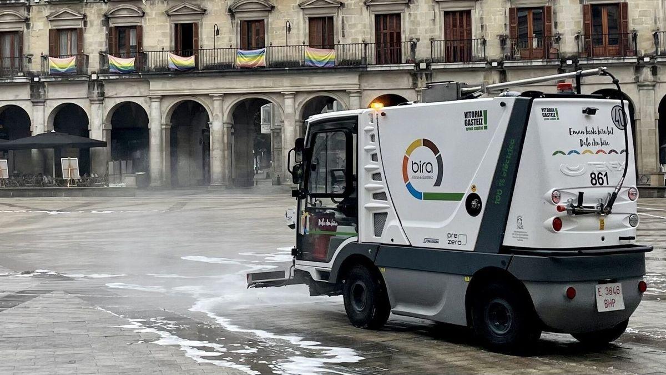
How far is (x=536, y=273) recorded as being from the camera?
8.38 metres

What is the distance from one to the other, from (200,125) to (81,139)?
806cm

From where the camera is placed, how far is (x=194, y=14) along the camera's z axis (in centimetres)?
4422

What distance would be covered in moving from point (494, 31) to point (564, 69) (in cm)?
378

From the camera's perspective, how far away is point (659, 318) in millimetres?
10945

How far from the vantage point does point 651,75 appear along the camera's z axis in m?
41.0

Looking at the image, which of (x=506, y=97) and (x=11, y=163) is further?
(x=11, y=163)

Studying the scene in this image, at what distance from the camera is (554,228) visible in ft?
27.5

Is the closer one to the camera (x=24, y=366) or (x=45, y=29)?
(x=24, y=366)

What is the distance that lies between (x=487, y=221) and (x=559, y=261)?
2.94ft

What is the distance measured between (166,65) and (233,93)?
391cm

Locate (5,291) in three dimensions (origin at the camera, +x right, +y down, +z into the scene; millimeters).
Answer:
(-5217, 1661, 13906)

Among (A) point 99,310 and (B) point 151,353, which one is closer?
(B) point 151,353

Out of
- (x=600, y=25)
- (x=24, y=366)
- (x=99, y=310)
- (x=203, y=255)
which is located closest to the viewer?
(x=24, y=366)

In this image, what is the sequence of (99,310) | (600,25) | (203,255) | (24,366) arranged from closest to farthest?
(24,366)
(99,310)
(203,255)
(600,25)

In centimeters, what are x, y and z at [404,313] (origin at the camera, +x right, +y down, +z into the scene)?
(82, 143, 995)

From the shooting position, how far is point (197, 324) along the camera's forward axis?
1080 cm

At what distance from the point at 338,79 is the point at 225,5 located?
716cm

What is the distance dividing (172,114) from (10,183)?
9.28 meters

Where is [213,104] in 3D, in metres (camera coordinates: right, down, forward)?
(-6.00, -4.15, 43.81)

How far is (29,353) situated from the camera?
29.6 ft

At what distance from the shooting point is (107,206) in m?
33.0

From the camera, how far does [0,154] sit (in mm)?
48500
